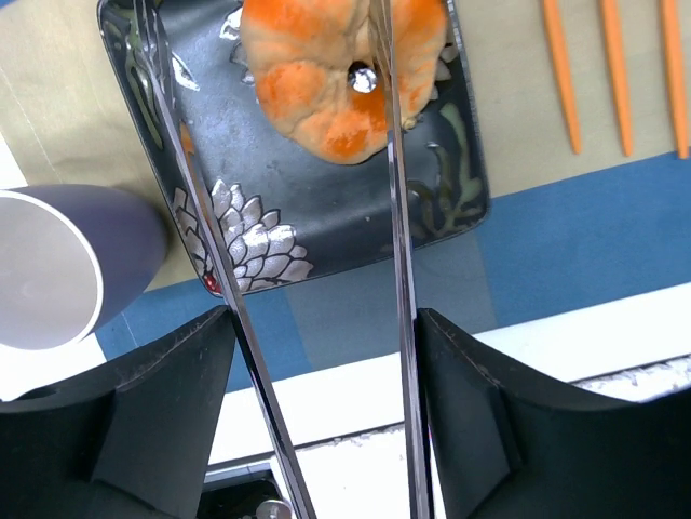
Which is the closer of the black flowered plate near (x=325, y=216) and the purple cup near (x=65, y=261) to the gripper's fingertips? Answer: black flowered plate
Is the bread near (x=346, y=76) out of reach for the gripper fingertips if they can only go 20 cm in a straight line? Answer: no
